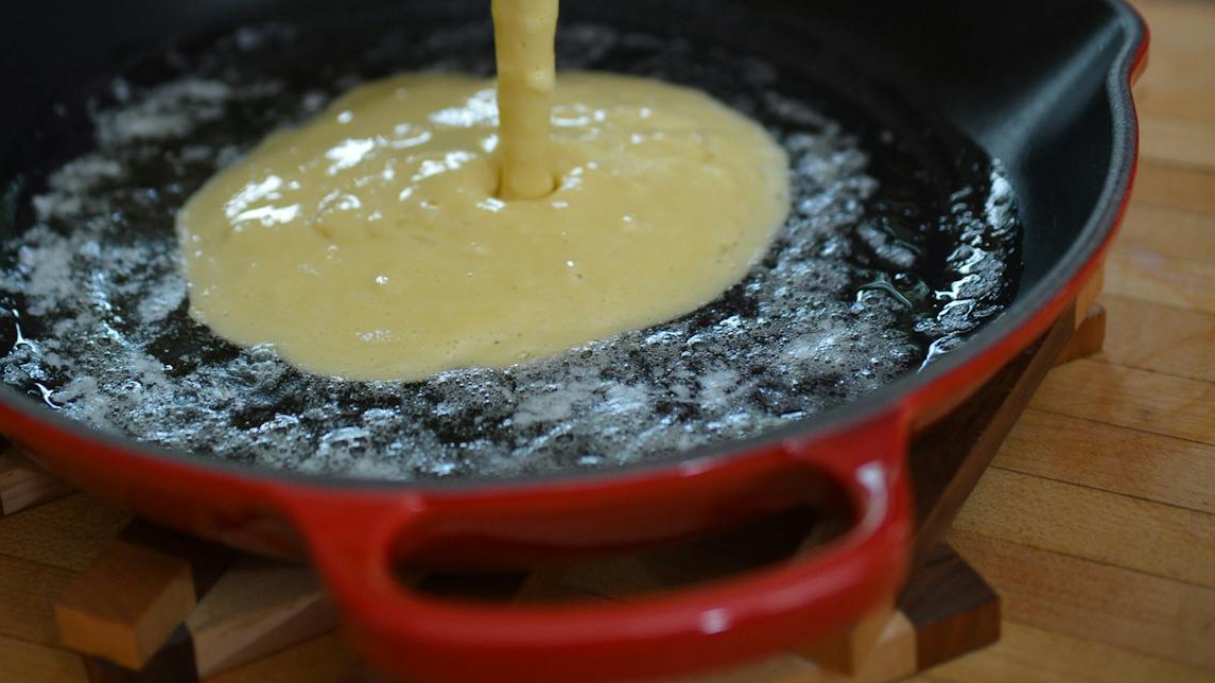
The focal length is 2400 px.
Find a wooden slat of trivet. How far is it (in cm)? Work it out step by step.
Pixel: (989, 423)
Edge pixels: (916, 559), (1100, 278)
Span in the image = sqrt((1100 - 916)^2 + (559 - 278)^2) = 336 px
True span: about 6.1 cm
Depth = focal length * true span / span in the image = 2400 * 6.1 / 336 = 43.6 cm
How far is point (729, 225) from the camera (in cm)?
50.6
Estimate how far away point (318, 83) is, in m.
0.57
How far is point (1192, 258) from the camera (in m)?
0.49
